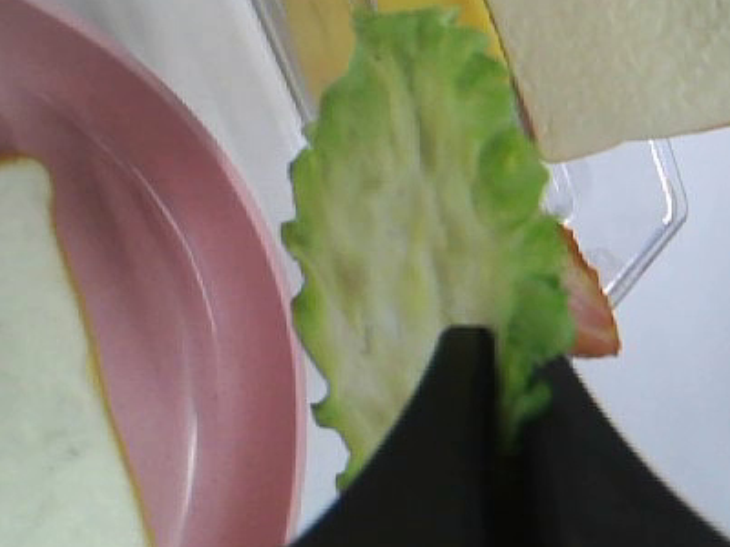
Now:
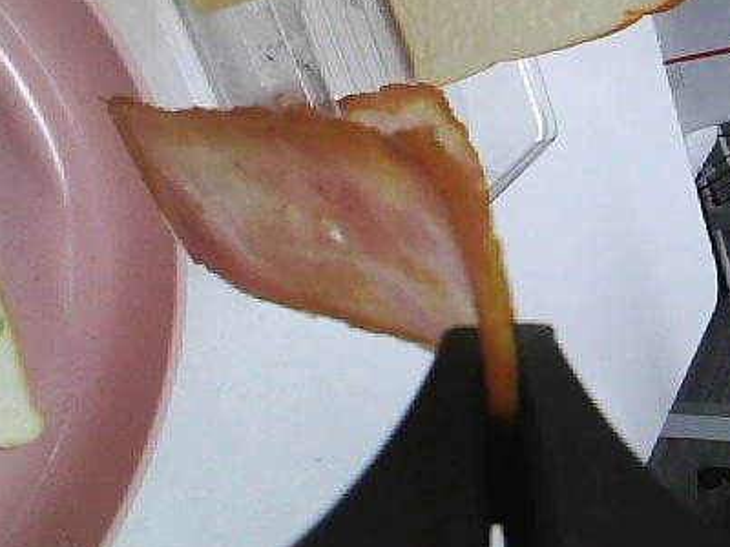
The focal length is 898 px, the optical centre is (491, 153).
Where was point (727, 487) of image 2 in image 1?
out of view
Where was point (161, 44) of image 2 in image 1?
[282, 151]
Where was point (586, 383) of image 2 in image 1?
[713, 451]
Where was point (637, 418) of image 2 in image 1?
out of view
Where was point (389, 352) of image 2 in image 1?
hidden
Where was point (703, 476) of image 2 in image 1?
out of view
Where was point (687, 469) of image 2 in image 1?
out of view
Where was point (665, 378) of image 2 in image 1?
out of view
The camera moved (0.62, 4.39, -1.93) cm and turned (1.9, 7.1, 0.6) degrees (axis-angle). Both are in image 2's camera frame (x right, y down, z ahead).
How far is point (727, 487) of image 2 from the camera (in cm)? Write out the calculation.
Match in image 1: out of view, so can't triangulate
Depth ≈ 278.2 cm
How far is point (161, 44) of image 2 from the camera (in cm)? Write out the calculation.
Match in image 1: (282, 151)
Lens distortion: small
With the camera's turn undone = (282, 151) rotated by (-1.9, -7.1, -0.6) degrees = (161, 184)
Shift in y = 184 - 44 = 140 px
Pixels from centre = 184 - 153 = 31 px
Depth = (focal length · move down - pixels from centre · move ahead) / shift = (898 · 4.39 - 31 · (-1.93)) / 140 = (3942.22 - (-59.83)) / 140 = 4002.05 / 140 = 28.6 cm
